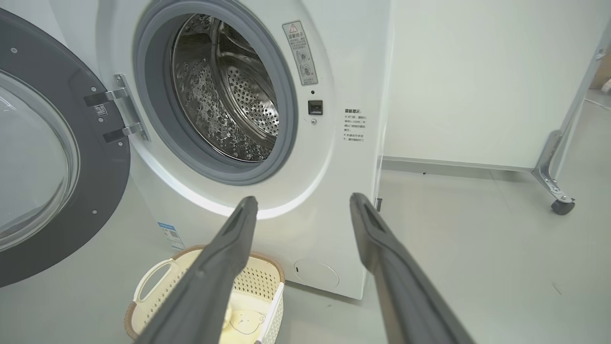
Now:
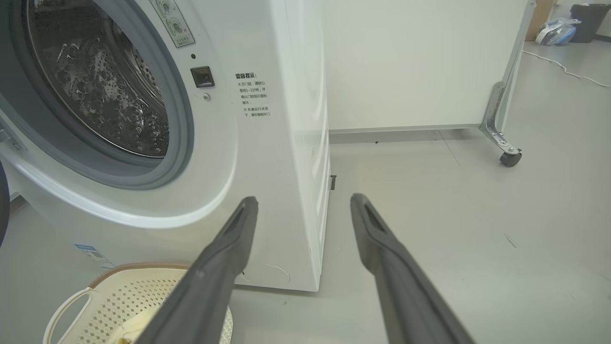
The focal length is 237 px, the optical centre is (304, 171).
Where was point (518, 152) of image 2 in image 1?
[571, 201]
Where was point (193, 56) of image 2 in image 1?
[312, 92]
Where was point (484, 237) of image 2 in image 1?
[528, 280]
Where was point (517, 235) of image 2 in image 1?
[562, 283]
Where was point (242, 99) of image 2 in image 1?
[345, 127]
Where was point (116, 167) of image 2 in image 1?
[215, 164]
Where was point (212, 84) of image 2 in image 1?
[321, 113]
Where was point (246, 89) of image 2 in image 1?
[350, 120]
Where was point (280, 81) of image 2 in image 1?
[378, 118]
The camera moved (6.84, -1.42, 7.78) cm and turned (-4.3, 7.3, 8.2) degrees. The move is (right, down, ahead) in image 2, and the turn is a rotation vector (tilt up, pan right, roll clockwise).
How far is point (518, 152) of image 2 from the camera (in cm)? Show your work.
Match in image 1: (571, 201)
Lens distortion: too large to triangulate
Estimated depth ≈ 75.3 cm
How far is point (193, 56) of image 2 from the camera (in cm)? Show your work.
Match in image 1: (312, 92)
Lens distortion: small
With the camera's turn undone = (312, 92) rotated by (4.3, -7.3, -8.2) degrees = (269, 73)
Disparity in x = 269 - 193 = 76 px
Pixels from centre = 269 - 304 = -35 px
Depth = (focal length · move right - pixels from centre · move ahead) / disparity = (237 · 6.84 - (-35) · 7.78) / 76 = (1621.08 - (-272.3)) / 76 = 1893.38 / 76 = 24.9 cm
